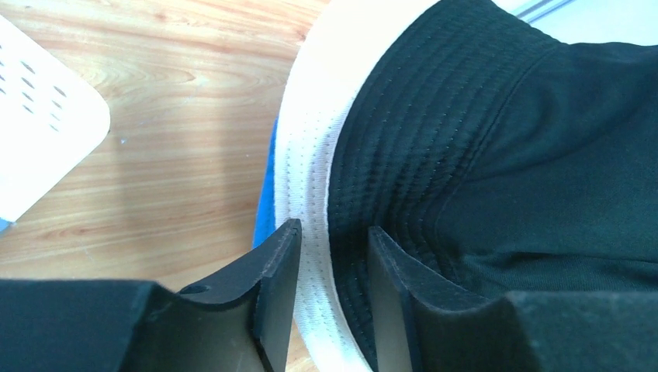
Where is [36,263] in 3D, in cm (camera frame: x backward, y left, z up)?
(-19.3, 17.3, -4.3)

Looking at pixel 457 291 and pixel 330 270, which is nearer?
pixel 457 291

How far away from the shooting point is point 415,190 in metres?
0.16

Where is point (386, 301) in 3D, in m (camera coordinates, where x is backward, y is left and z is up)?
(-0.092, -0.014, -0.031)

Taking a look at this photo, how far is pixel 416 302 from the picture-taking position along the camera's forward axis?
6.5 centimetres

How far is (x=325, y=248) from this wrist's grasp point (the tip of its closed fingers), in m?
0.01

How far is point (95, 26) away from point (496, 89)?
27.2 cm

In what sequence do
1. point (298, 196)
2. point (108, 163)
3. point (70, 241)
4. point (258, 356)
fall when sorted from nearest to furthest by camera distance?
point (258, 356)
point (298, 196)
point (70, 241)
point (108, 163)

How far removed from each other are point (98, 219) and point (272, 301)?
0.617ft

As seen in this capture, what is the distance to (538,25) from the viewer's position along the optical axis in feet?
2.02

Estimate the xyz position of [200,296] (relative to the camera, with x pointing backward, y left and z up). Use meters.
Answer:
(-0.067, 0.027, -0.022)

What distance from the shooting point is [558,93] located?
6.42 inches

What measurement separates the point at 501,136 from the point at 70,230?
0.26m

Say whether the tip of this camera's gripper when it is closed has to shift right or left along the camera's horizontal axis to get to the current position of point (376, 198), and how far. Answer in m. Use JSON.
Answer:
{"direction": "right", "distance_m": 0.020}

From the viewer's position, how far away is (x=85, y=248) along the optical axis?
20.8cm

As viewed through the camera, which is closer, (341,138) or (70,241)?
(341,138)

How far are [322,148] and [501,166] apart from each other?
8.8 centimetres

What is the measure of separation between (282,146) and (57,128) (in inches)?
5.64

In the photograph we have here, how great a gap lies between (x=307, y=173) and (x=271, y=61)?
22.5 cm

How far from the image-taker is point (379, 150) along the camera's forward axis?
15.6 centimetres

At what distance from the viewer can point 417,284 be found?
81mm

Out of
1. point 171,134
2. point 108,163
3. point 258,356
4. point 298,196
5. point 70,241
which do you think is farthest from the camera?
point 171,134

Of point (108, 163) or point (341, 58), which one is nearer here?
point (341, 58)

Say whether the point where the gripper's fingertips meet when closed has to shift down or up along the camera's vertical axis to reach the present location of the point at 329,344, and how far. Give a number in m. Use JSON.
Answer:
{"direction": "down", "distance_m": 0.054}

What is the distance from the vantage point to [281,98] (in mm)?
333

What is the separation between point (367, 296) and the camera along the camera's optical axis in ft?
0.51

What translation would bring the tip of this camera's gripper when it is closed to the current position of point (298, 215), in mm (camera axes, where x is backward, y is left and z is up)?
(-2, 16, 6)
